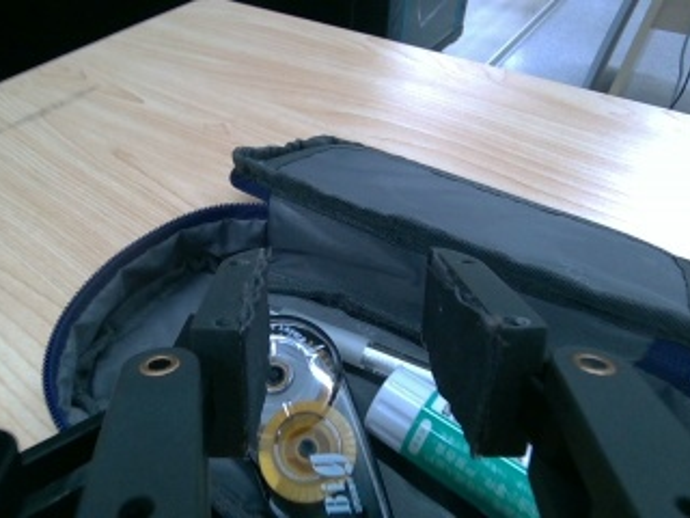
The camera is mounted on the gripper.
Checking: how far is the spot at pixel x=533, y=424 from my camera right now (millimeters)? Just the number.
73
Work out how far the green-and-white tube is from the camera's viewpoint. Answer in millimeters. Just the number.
144
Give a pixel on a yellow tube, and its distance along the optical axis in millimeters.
not visible
